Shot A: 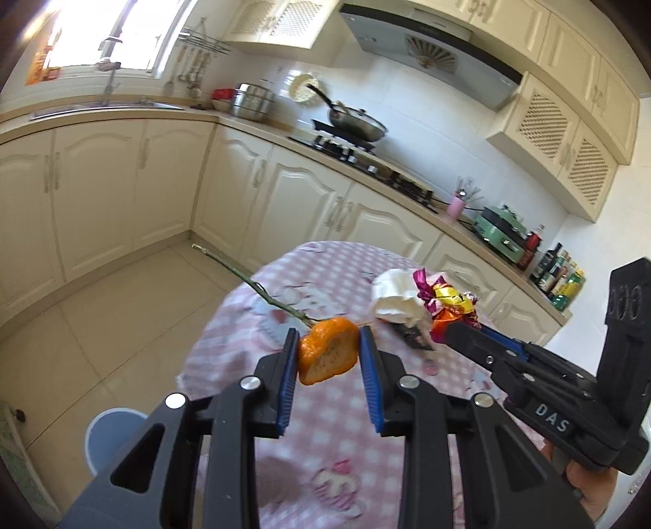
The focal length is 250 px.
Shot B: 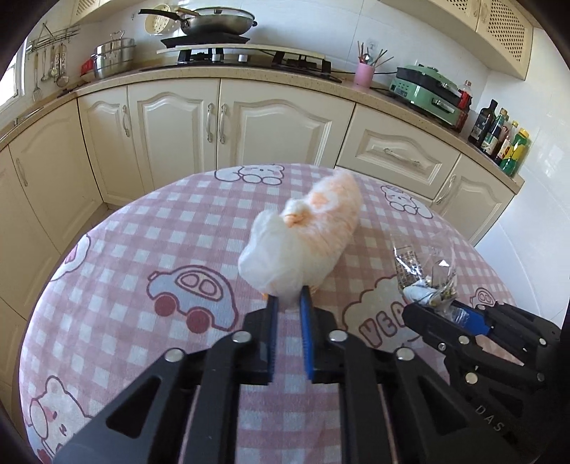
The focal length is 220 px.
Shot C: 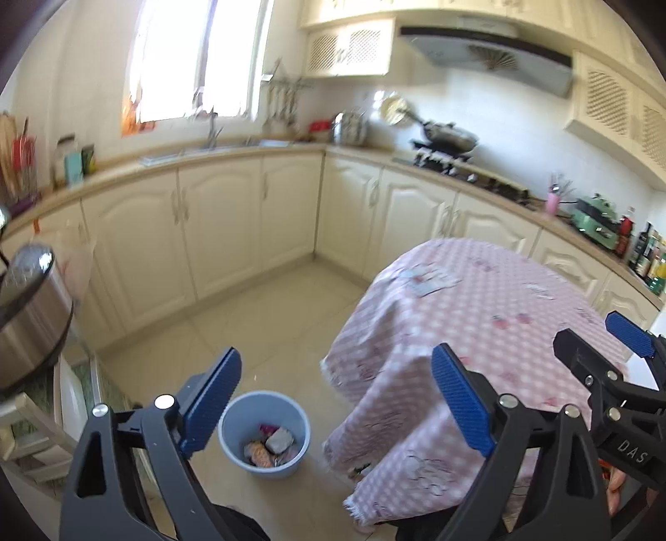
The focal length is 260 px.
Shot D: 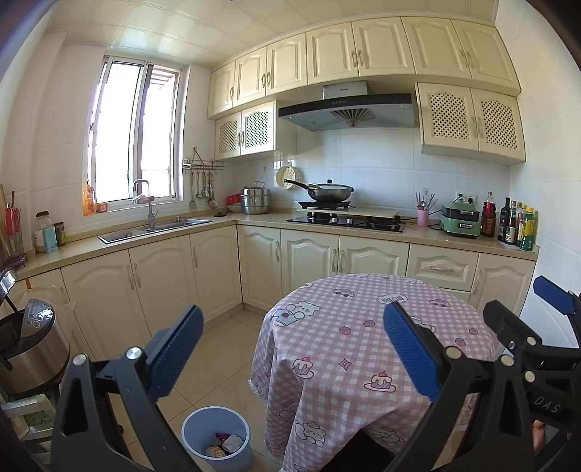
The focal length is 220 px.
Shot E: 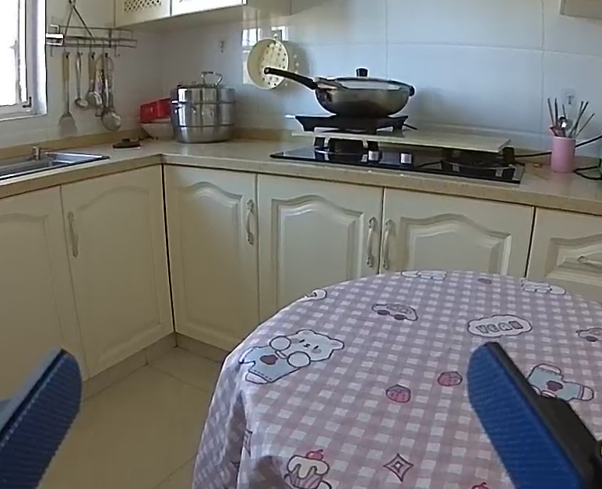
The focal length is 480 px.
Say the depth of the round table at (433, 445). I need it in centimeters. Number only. 39.7
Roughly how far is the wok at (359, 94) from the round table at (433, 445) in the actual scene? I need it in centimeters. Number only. 122.9
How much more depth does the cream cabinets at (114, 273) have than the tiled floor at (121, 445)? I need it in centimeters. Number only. 22.1
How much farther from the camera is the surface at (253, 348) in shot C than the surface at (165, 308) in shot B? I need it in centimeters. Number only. 98.1
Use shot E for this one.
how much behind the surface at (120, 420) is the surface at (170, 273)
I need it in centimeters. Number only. 36.0
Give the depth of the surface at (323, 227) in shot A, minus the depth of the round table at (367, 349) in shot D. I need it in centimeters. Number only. 67.6
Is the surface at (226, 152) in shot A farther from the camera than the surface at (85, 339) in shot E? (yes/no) no
